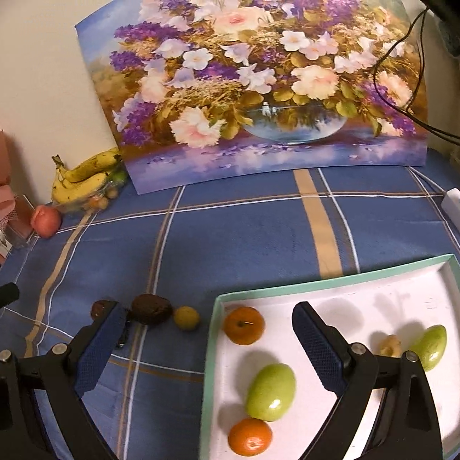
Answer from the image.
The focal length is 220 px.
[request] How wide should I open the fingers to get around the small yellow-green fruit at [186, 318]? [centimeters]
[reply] 2.8
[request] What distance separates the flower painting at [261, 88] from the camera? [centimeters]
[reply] 24.9
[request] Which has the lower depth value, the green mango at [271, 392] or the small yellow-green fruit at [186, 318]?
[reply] green mango
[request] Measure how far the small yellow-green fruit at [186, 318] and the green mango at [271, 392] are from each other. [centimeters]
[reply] 10.8
